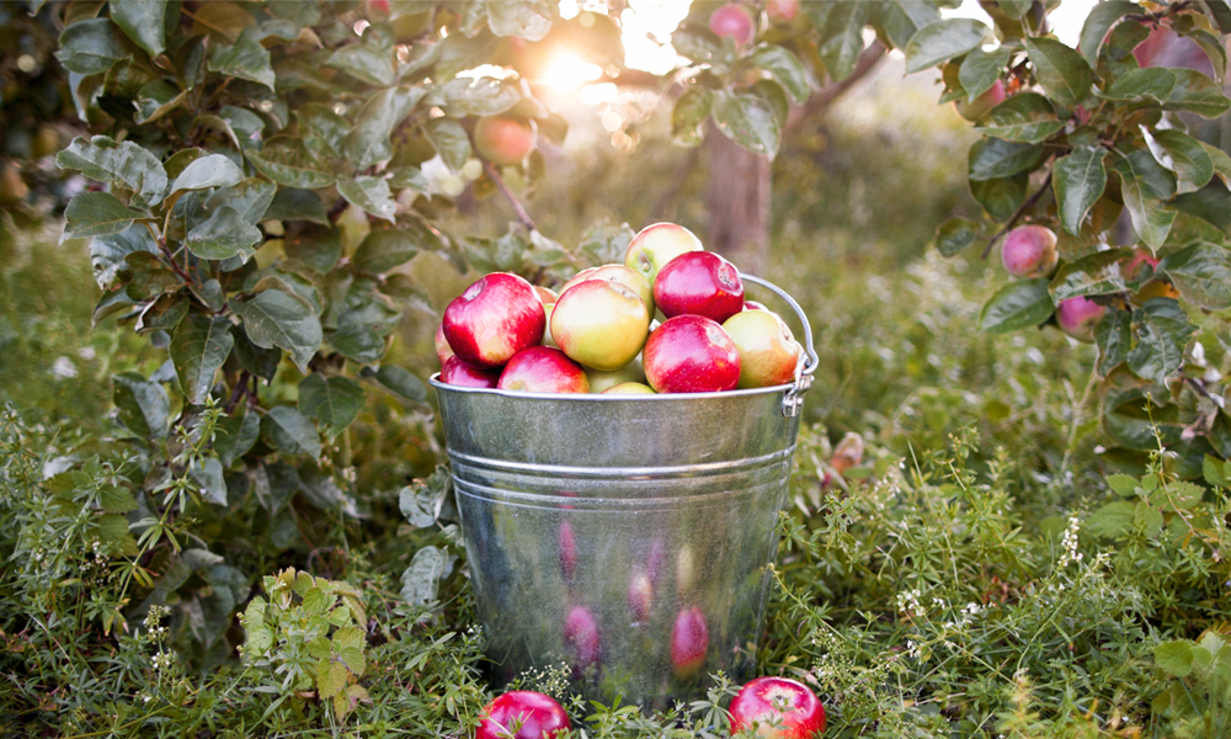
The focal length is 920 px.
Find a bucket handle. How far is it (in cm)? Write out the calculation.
Location: (804, 359)
Opposite edges: (772, 282), (798, 414)
Size in pixels = √((798 − 772)² + (414 − 282)²) = 135 px
Physical size ≈ 10.1 cm
Depth = focal length × physical size / size in pixels = 920 × 10.1 / 135 = 68.8 cm
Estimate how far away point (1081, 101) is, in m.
0.79
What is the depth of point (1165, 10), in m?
0.79
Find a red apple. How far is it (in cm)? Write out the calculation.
Location: (494, 319)
Opposite edges: (449, 344), (537, 297)
Size in pixels = √((537 − 449)² + (344 − 297)²) = 100 px
Physical size ≈ 7.5 cm
Depth = focal length × physical size / size in pixels = 920 × 7.5 / 100 = 69.0 cm
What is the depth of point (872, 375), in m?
1.50
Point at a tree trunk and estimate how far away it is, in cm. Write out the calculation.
Location: (737, 203)
Opposite edges: (728, 138), (750, 274)
Size in pixels = √((750 − 728)² + (274 − 138)²) = 138 px
Physical size ≈ 31.6 cm
Depth = focal length × physical size / size in pixels = 920 × 31.6 / 138 = 210.7 cm
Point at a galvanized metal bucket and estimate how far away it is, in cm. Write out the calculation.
Location: (623, 527)
Opposite edges: (472, 575), (785, 479)
Size in pixels = √((785 − 472)² + (575 − 479)²) = 327 px
Physical size ≈ 24.0 cm
Depth = focal length × physical size / size in pixels = 920 × 24.0 / 327 = 67.5 cm
